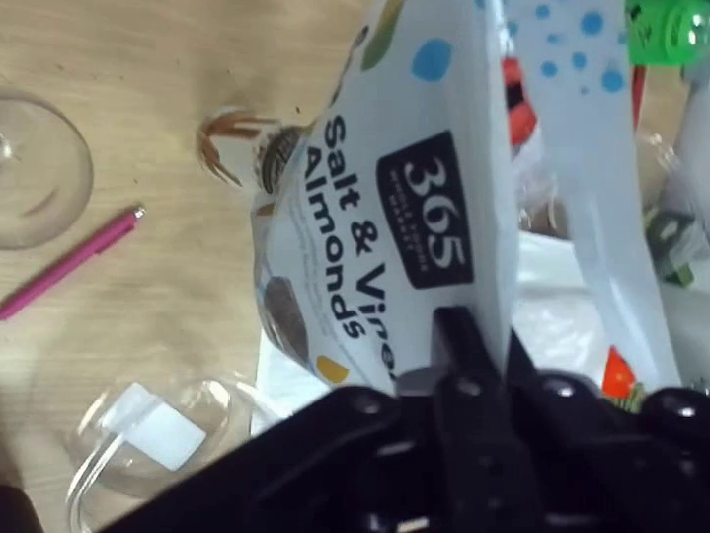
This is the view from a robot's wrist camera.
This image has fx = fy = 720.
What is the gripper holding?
A bag of almonds

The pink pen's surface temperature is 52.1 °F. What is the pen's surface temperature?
52.1 °F

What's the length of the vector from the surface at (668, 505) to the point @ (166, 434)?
0.627 m

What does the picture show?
A black gripper holds a white snack bag over a wooden surface with a pink pen, clear round items and other packages on it.

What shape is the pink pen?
It is long, thin and straight.

